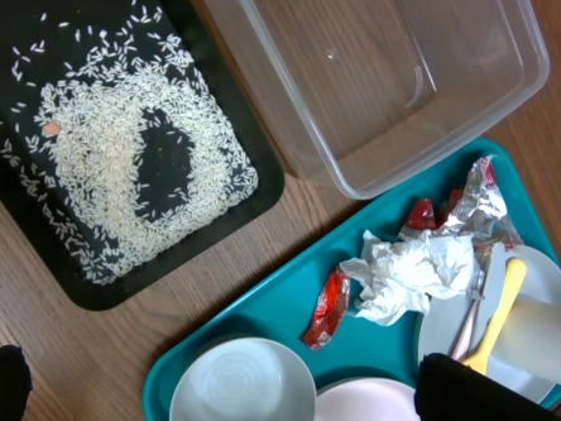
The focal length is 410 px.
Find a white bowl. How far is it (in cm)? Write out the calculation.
Pixel: (243, 400)
Opposite edges: (174, 393), (315, 393)
Size in the image = 315 − 174 = 141 px
Actual size ≈ 11.8 cm
Depth = focal length × actual size ÷ size in the image = 410 × 11.8 ÷ 141 = 34.3 cm
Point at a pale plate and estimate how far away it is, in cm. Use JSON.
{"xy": [546, 286], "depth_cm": 41.9}
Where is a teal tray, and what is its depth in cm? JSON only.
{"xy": [369, 350], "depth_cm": 39.6}
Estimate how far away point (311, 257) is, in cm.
36.9
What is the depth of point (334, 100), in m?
0.365
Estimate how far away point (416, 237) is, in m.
0.353
